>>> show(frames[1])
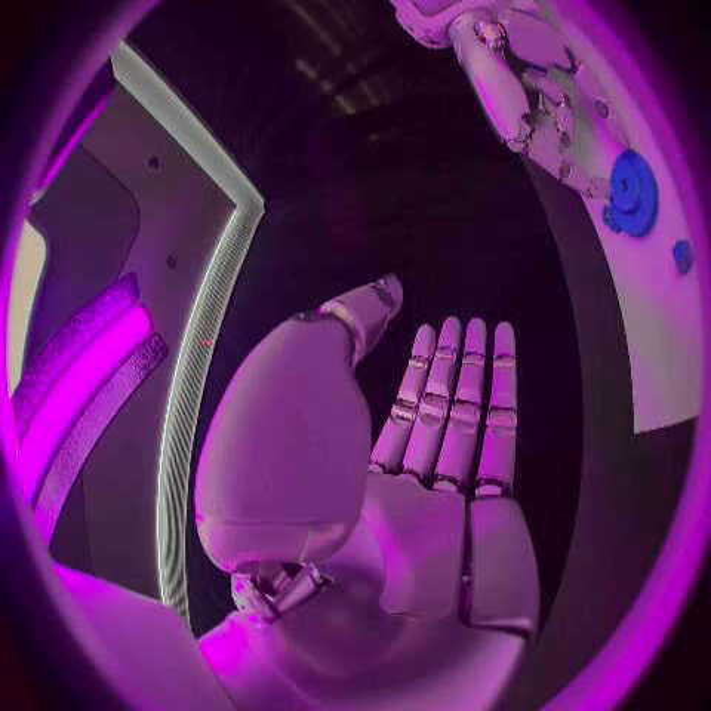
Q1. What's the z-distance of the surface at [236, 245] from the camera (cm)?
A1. around 129.1 centimeters

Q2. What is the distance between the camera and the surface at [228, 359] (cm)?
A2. around 111.6 centimeters

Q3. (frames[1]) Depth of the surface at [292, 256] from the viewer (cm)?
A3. around 104.7 centimeters

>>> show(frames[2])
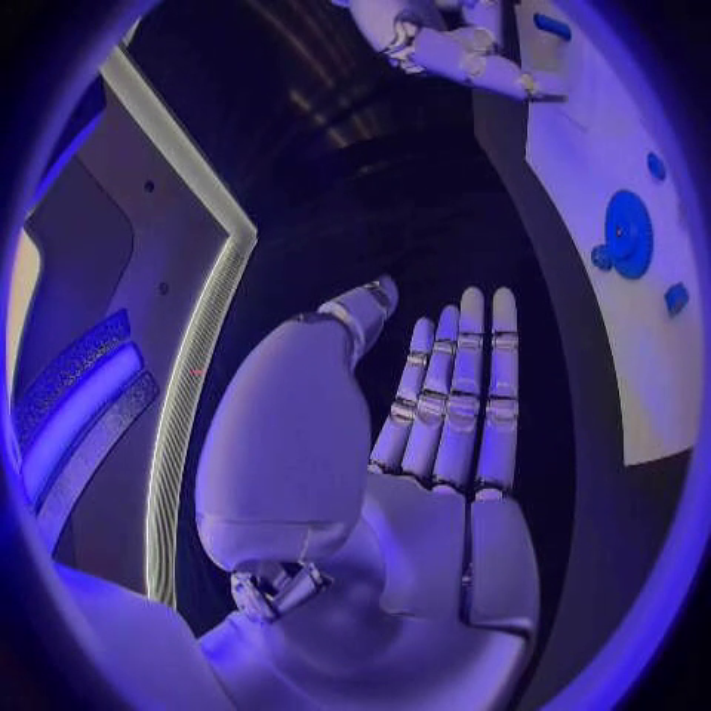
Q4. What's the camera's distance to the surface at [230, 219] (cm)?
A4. around 126.8 centimeters

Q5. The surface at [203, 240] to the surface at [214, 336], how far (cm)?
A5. around 58.3 centimeters

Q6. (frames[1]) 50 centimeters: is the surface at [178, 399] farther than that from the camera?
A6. yes

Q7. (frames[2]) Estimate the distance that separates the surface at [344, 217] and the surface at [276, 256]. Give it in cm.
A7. around 51.6 centimeters

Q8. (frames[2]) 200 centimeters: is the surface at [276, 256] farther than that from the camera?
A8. no

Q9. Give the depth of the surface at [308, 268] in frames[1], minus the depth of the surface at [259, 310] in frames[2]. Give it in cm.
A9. -15.9 centimeters

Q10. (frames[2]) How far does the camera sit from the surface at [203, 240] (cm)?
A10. around 112.4 centimeters

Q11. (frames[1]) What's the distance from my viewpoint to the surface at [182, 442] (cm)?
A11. around 105.1 centimeters

